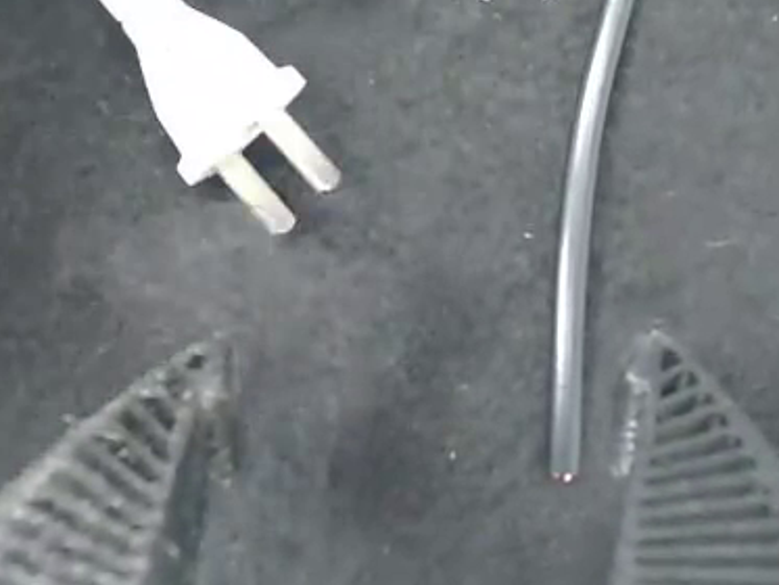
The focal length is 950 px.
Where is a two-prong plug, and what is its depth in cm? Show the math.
Position in the image: (214, 95)
Endpoints: (153, 105), (262, 53)
Size in the image = √((262 - 153)² + (105 - 53)²) = 121 px
Real size ≈ 2.0 cm
Distance = focal length × real size / size in the image = 950 × 2.0 / 121 = 15.7 cm
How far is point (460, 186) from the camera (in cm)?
16.0
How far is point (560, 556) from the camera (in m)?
0.15
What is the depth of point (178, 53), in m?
0.15
